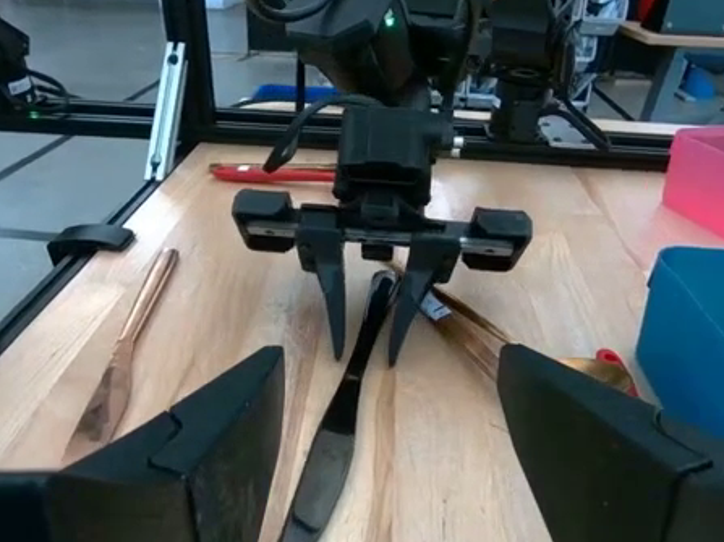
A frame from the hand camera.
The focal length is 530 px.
Q: Hey, which is nearer the camera, the spot at pixel 617,47 or the spot at pixel 415,439?
Options: the spot at pixel 617,47 | the spot at pixel 415,439
A: the spot at pixel 415,439
Q: Seen from the camera, which is farther off, the spot at pixel 28,222 or the spot at pixel 232,123?
Options: the spot at pixel 232,123 | the spot at pixel 28,222
A: the spot at pixel 28,222
Q: Say which is nearer to the lens: the spot at pixel 164,131 or the spot at pixel 462,518.
Options: the spot at pixel 462,518 | the spot at pixel 164,131
A: the spot at pixel 462,518
Q: What depth would a depth sensor at the camera report for the spot at pixel 243,127?
Options: 0.84 m | 0.60 m | 0.42 m | 1.19 m
A: 0.60 m
